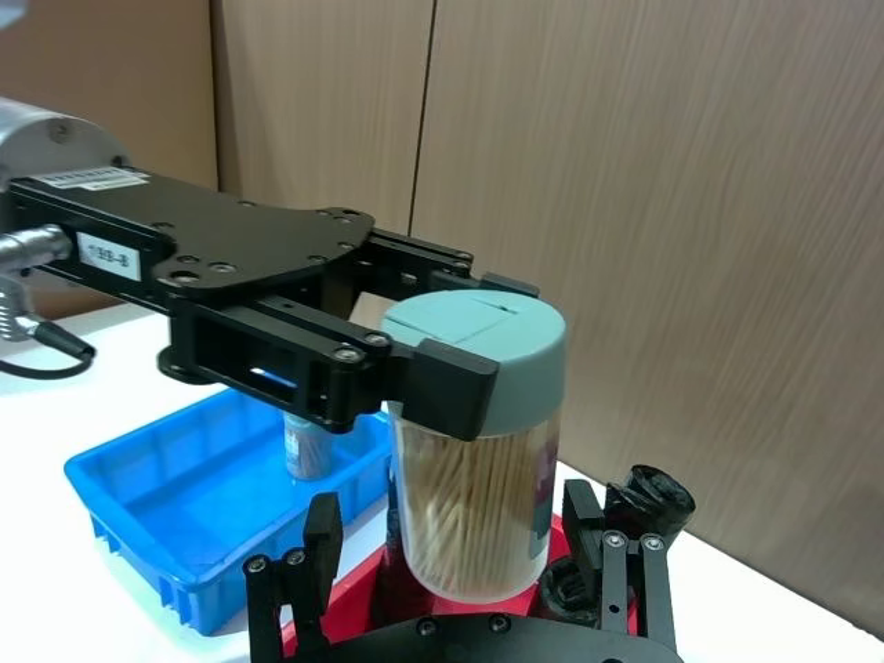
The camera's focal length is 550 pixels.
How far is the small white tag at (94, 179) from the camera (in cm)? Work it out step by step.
Physical size: about 3.2 cm
Edges: (48, 184), (147, 174)
Apparent size = sqrt((147 - 48)^2 + (184 - 174)^2) = 100 px
Depth = focal length * physical size / apparent size = 550 * 3.2 / 100 = 17.6 cm
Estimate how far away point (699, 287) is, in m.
0.488
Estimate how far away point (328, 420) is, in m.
0.117
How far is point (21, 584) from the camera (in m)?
0.413
